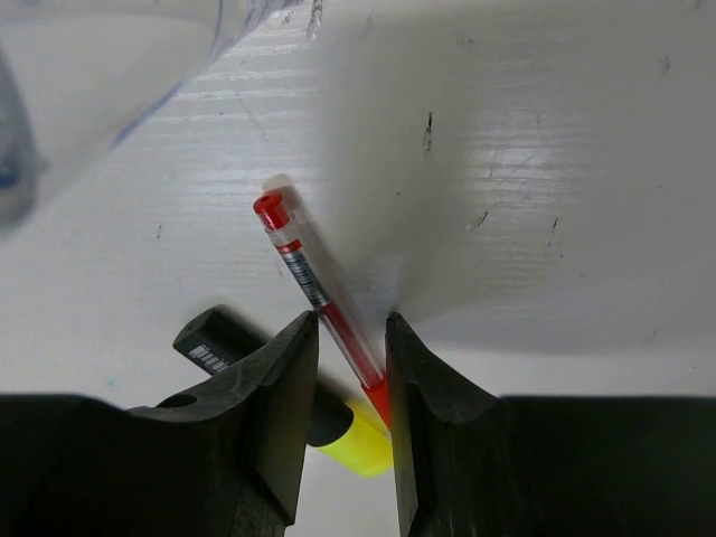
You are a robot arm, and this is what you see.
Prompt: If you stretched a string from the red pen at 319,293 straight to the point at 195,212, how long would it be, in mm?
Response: roughly 44mm

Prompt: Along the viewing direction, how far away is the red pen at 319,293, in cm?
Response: It's 14.0cm away.

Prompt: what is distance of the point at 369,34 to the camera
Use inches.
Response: Maybe 3.6in.

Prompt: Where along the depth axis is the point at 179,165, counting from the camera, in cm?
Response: Depth: 11.7cm.

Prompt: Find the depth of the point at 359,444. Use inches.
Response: About 7.2in from the camera.

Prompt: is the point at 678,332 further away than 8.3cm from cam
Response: Yep.

